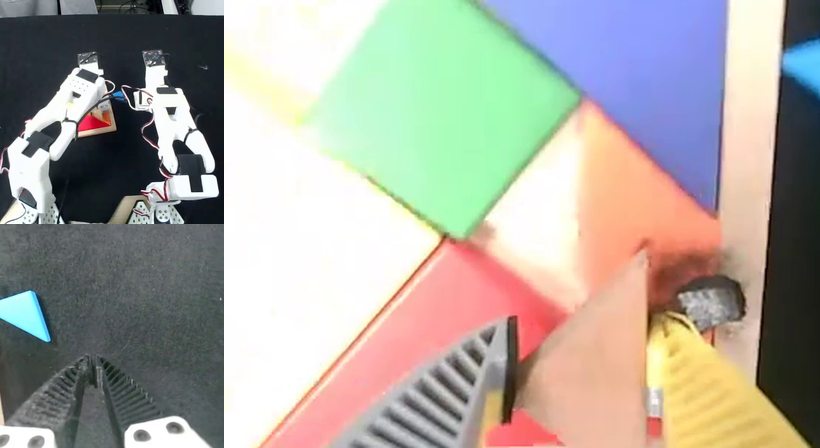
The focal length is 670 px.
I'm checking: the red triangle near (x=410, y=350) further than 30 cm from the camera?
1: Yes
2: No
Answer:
2
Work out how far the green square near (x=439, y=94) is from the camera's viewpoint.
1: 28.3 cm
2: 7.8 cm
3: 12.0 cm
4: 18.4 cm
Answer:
3
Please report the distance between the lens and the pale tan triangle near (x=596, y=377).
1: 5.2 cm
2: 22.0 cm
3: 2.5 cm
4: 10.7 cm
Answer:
4
